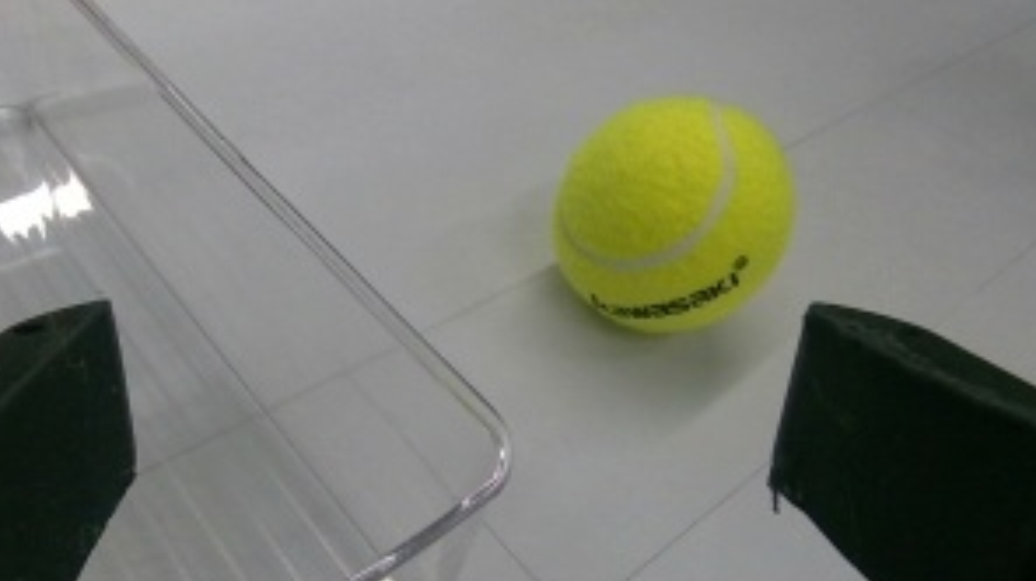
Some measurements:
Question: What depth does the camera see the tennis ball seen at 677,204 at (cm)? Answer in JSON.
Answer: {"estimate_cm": 19.4}

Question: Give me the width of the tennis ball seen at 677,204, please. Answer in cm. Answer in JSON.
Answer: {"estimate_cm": 6.2}

